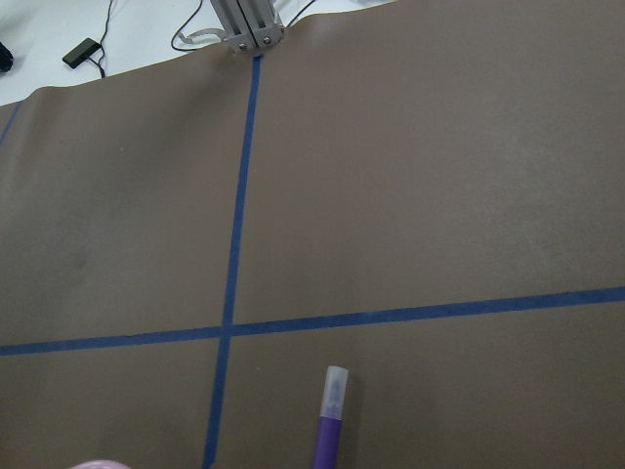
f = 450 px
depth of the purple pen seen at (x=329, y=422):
0.314 metres.
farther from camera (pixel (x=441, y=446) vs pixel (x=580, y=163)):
Pixel (x=580, y=163).
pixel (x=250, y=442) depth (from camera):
0.334 metres.
